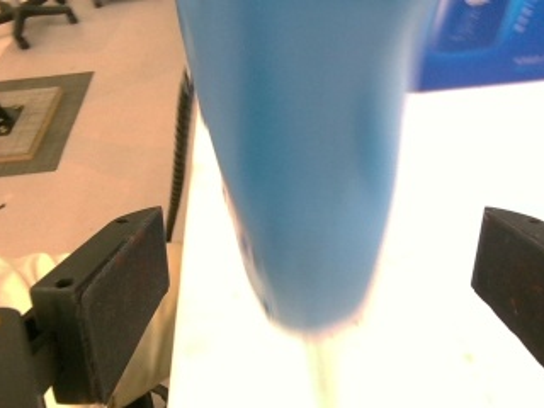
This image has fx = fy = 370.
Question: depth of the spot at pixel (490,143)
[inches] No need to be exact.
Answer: Estimated at 13in.

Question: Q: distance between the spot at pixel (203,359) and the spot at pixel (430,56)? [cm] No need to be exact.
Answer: Approximately 34cm.

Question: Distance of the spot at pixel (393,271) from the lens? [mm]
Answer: Maybe 263mm.

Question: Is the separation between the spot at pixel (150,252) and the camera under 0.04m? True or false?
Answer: false

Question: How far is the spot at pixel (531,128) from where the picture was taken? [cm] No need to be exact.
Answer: That's 33cm.

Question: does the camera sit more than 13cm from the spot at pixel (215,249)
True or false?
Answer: true

